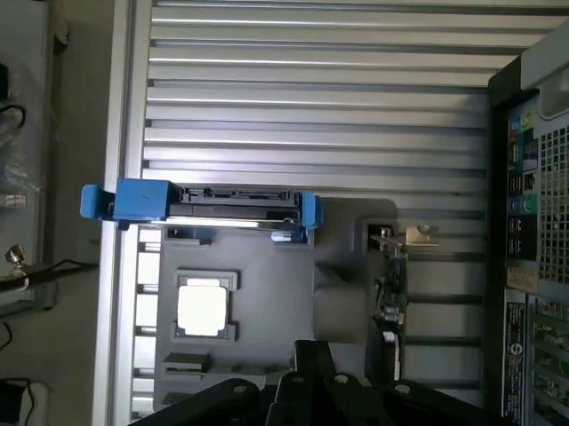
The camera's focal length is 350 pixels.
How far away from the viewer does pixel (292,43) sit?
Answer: Looks like 13.4 inches.
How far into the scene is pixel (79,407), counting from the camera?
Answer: It's 46.5 inches away.
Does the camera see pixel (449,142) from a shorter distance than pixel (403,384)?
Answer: No.
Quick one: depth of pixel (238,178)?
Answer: Approximately 13.3 inches.
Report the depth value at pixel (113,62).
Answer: Roughly 13.5 inches.
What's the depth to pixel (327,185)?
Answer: It's 13.2 inches away.
